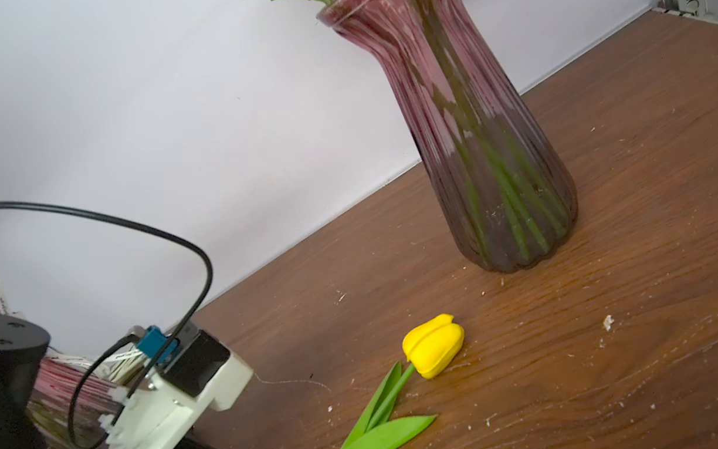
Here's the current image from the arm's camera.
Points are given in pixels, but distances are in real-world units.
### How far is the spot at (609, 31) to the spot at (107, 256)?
0.839 meters

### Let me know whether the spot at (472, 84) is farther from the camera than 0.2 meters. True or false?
True

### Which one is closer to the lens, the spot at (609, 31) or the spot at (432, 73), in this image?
The spot at (432, 73)

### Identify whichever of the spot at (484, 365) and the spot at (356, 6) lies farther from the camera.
The spot at (484, 365)

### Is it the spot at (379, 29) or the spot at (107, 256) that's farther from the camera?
The spot at (107, 256)

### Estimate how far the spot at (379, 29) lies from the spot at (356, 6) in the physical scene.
0.017 meters

